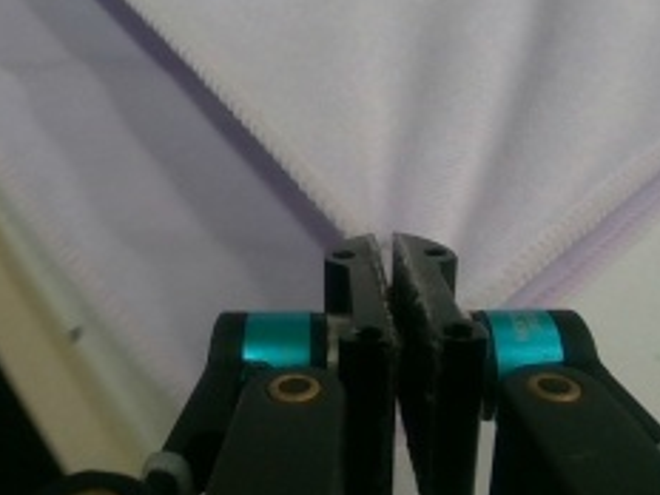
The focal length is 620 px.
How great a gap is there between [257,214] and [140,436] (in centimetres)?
6.6

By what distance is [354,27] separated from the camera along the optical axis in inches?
7.84

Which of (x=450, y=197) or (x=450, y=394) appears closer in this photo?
(x=450, y=394)

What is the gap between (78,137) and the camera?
0.17m

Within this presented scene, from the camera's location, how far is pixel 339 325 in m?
0.08

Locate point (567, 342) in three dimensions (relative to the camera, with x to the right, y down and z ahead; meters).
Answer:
(0.030, 0.012, 0.079)

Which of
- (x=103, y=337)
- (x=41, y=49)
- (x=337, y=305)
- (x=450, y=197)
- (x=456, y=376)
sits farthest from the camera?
(x=41, y=49)

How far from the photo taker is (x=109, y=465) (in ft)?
0.35

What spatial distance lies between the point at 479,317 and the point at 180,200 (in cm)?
9.9

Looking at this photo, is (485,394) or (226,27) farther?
(226,27)

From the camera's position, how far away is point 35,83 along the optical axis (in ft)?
0.59

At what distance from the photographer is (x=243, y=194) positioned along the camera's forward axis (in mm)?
163

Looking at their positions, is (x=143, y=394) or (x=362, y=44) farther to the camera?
(x=362, y=44)

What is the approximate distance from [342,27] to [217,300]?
103 mm

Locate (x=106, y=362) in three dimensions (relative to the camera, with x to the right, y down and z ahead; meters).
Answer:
(-0.049, 0.026, 0.135)

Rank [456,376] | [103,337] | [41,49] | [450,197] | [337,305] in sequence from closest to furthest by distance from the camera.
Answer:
[456,376] → [337,305] → [103,337] → [450,197] → [41,49]

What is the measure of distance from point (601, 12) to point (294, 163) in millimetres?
119

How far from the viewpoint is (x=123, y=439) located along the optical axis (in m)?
0.11

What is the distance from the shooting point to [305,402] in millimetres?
67

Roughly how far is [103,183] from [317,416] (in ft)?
0.39

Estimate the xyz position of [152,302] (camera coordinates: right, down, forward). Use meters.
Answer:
(-0.042, 0.013, 0.144)

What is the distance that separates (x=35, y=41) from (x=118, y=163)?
5.9cm

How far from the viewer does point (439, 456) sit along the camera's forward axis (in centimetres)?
7.9
